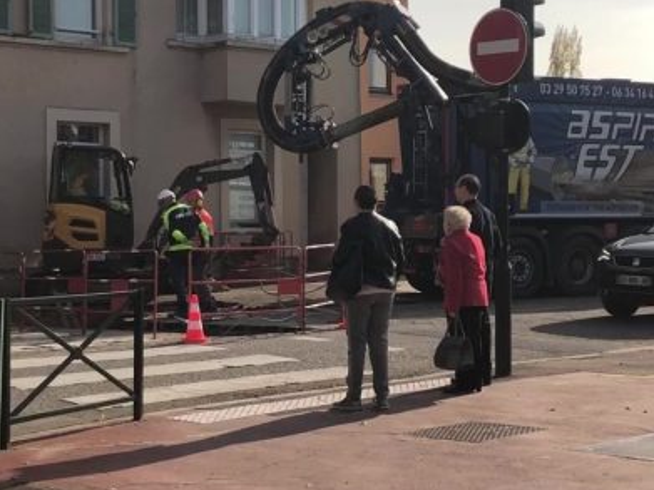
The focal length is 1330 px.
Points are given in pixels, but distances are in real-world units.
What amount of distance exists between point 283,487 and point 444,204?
13.5m

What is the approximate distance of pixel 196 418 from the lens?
10.2 meters

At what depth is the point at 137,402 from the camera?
10.2 meters

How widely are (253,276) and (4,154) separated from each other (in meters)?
7.02

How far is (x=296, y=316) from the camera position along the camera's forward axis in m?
17.8

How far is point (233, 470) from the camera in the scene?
26.5 feet

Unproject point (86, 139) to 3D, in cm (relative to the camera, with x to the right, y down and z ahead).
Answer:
(-440, -193, 2431)

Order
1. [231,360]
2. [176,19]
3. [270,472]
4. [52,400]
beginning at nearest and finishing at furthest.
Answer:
[270,472]
[52,400]
[231,360]
[176,19]

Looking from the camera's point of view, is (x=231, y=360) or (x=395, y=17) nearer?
(x=231, y=360)

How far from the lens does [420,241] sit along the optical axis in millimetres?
20789

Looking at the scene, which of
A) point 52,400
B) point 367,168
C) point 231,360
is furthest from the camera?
point 367,168

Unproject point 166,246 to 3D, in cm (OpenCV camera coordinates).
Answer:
(-209, 2, 1729)

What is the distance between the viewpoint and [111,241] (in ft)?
69.5

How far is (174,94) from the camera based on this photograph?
25.4 m

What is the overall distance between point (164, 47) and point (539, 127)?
7.56 m

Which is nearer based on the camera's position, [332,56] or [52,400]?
[52,400]

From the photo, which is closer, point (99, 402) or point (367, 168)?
point (99, 402)

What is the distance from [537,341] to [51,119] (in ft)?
37.3

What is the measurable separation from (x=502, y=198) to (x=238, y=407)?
3.09m

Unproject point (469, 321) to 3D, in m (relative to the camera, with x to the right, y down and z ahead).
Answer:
(1.19, 0.64, 11.10)

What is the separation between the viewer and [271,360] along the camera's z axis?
13775 millimetres

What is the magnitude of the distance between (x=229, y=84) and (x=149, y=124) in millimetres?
1715

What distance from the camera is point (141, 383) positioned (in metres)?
10.1
